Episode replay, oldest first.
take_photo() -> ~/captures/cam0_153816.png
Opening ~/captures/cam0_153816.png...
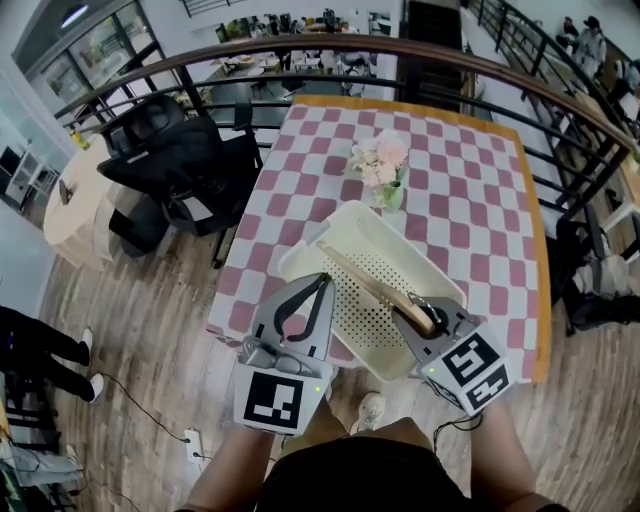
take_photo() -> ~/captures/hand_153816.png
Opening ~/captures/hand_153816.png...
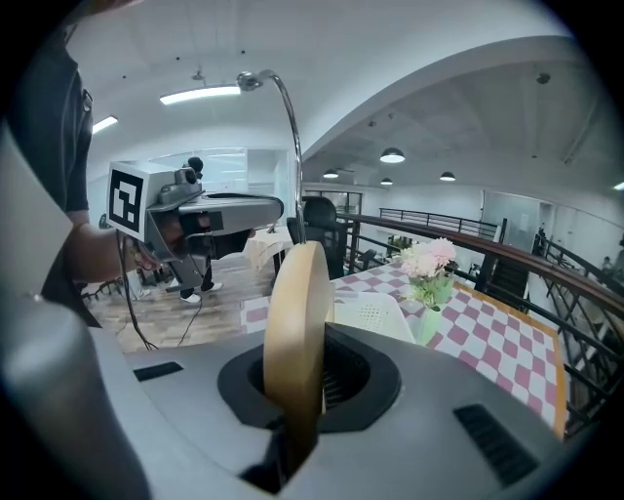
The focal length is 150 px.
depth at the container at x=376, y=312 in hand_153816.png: 361 millimetres
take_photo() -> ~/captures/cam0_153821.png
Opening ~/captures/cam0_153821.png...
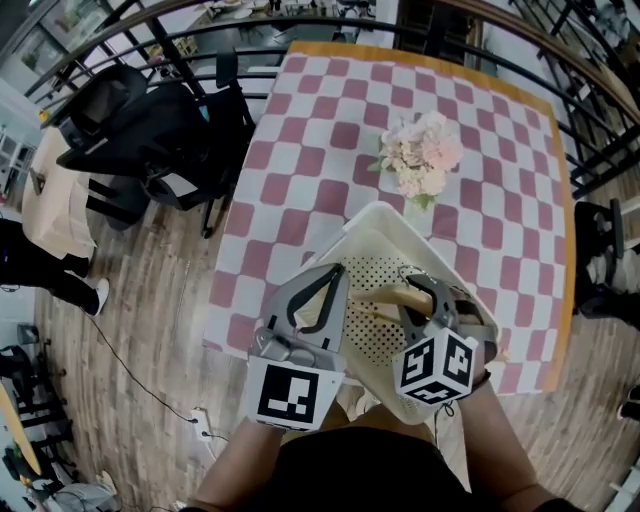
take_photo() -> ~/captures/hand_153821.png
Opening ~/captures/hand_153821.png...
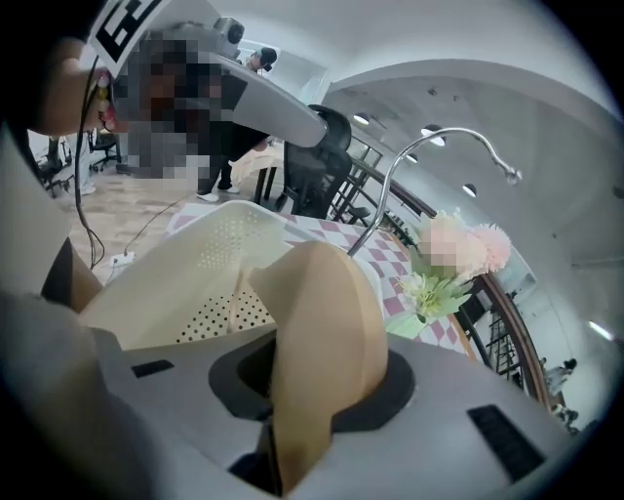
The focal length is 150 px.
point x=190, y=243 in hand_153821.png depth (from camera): 148 millimetres
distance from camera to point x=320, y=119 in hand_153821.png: 84 millimetres
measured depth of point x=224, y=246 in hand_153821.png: 225 millimetres
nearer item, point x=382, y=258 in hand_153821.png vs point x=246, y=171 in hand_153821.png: point x=382, y=258 in hand_153821.png
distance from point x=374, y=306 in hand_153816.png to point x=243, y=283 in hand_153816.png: 2283 millimetres
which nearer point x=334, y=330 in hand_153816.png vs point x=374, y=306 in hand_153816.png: point x=334, y=330 in hand_153816.png
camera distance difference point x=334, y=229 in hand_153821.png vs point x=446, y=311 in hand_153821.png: 383 millimetres
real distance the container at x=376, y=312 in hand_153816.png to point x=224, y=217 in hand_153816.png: 398 millimetres
